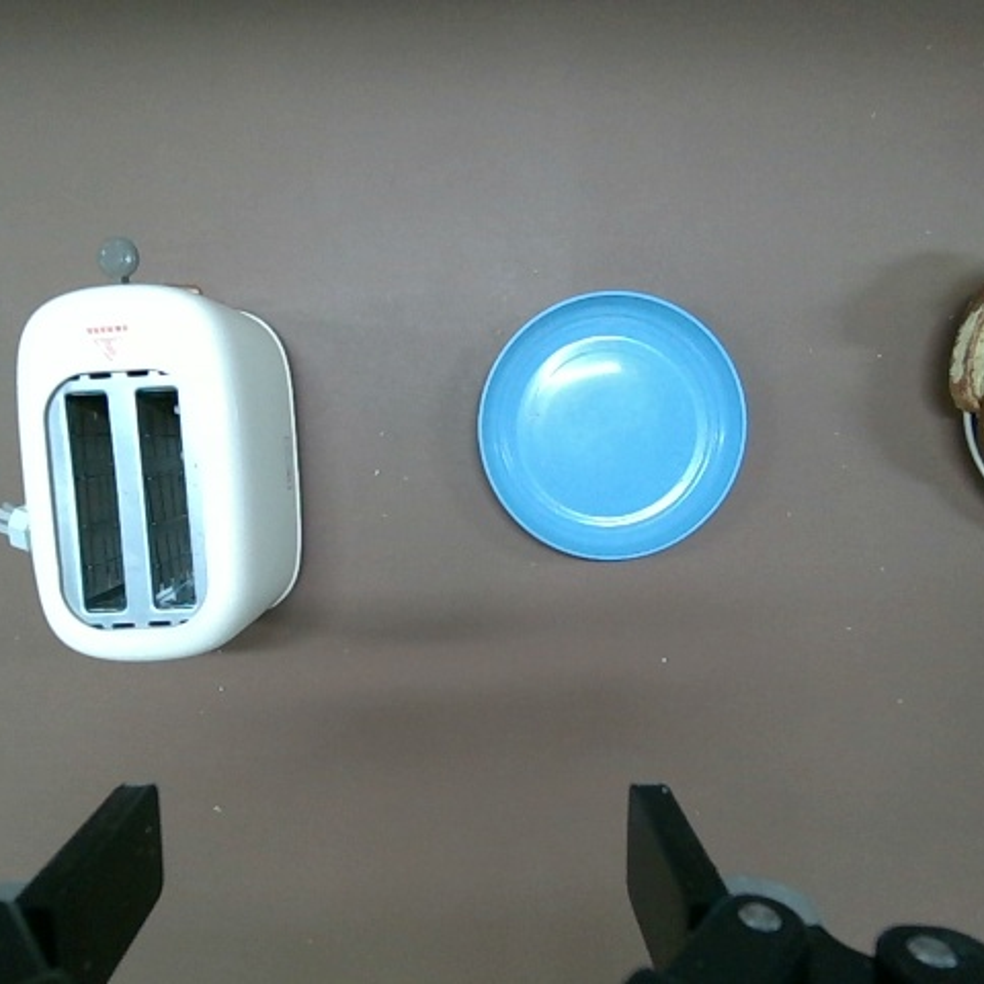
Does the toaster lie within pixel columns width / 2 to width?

no

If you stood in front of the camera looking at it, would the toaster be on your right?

yes

